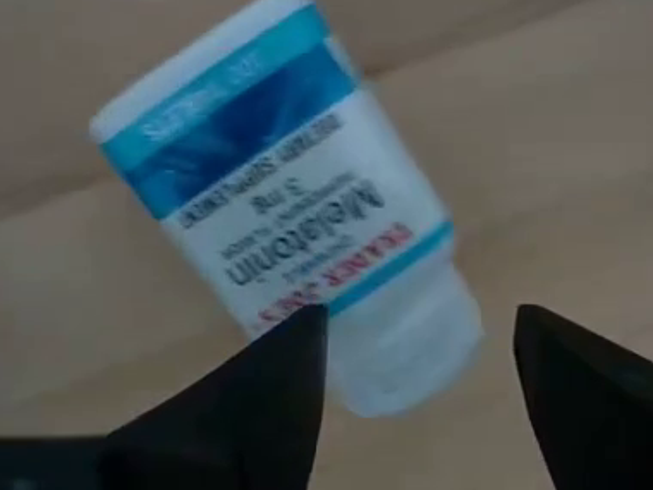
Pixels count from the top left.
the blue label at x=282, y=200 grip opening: 5cm
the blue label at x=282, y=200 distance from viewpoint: 11cm
